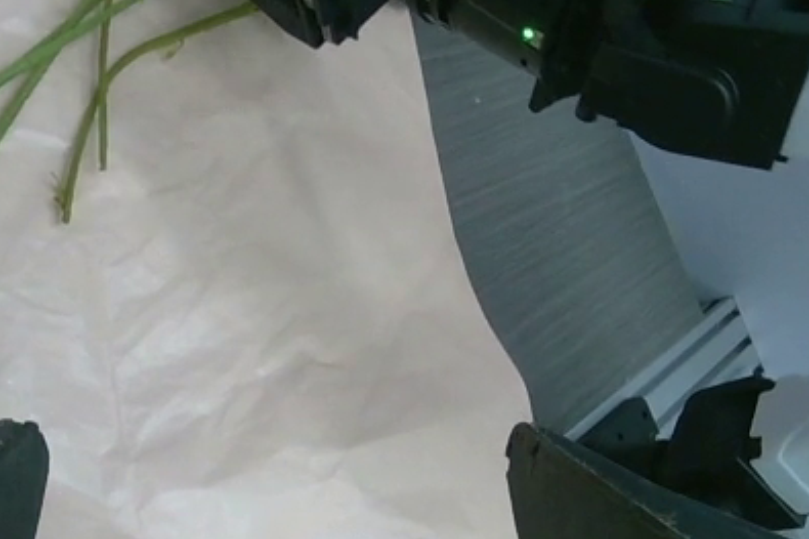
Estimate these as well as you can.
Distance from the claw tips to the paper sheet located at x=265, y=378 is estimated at 11.4 inches.
